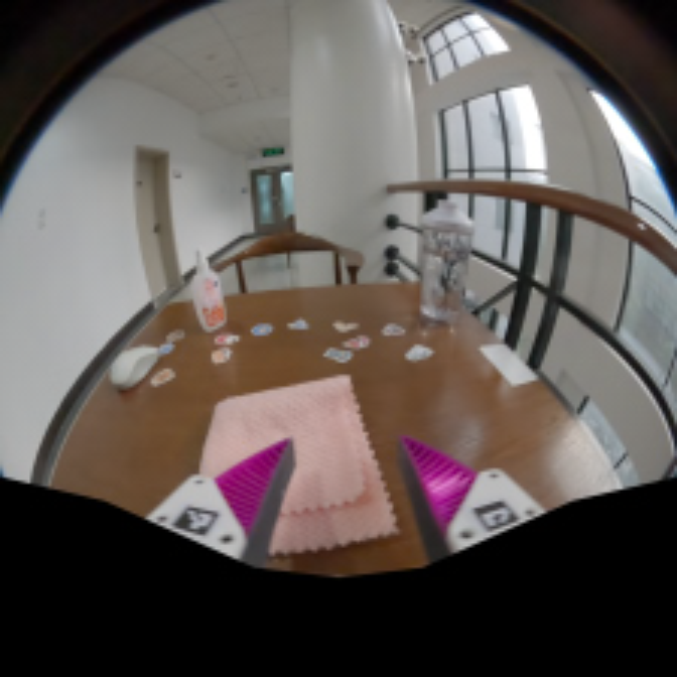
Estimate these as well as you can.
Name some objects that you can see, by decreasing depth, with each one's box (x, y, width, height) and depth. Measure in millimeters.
- wooden chair: [212, 233, 151, 60], 1070 mm
- white glue bottle: [190, 251, 37, 81], 408 mm
- small sticker: [345, 335, 24, 16], 394 mm
- small sticker: [212, 348, 21, 15], 375 mm
- small sticker: [323, 348, 31, 15], 368 mm
- small sticker: [405, 345, 27, 18], 362 mm
- clear plastic water bottle: [420, 199, 55, 124], 350 mm
- white paper card: [481, 345, 57, 42], 340 mm
- white computer mouse: [109, 348, 51, 42], 303 mm
- pink cloth: [199, 375, 197, 178], 174 mm

